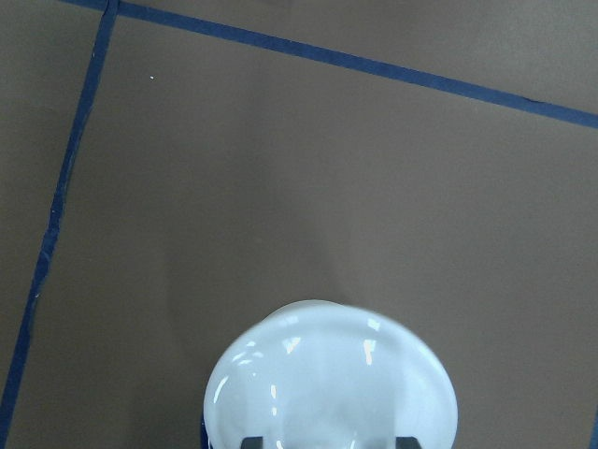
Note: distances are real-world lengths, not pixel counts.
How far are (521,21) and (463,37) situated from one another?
0.04 meters

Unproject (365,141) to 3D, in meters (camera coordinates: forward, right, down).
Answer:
(0.299, 0.046, -0.059)

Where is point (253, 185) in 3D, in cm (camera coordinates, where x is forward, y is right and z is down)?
(29.8, -3.1, -2.8)

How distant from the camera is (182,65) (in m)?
0.30

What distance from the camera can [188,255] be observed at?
296 millimetres

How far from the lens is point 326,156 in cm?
29.9

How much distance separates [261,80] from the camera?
11.81 inches

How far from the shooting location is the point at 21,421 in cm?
29.1

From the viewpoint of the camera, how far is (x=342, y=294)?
0.972 ft

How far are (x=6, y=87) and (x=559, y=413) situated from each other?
1.450ft

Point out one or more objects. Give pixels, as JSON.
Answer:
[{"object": "lid", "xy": [327, 383]}]

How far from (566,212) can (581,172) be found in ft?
0.10

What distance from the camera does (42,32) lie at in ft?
0.99

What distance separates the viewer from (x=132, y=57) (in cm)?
30.1

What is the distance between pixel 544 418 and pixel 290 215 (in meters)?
0.22
